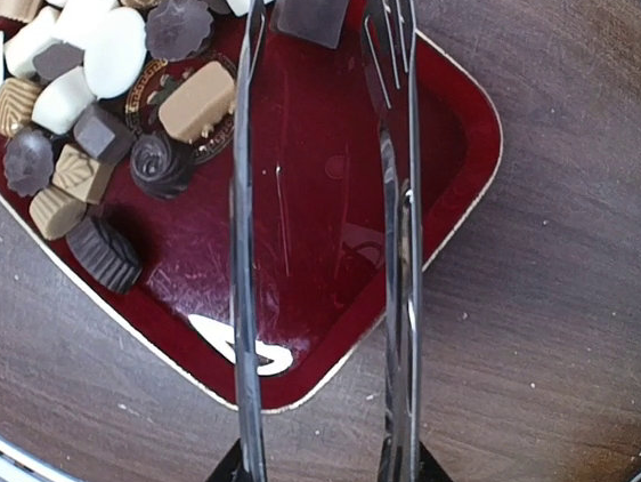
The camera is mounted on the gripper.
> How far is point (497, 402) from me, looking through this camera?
about 0.175 meters
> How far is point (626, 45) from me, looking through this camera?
about 0.156 meters
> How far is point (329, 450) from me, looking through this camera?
about 0.174 meters
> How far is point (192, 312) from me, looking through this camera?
about 0.164 meters
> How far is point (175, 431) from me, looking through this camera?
about 0.171 meters
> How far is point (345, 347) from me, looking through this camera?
about 0.150 meters
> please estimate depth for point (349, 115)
about 0.157 meters
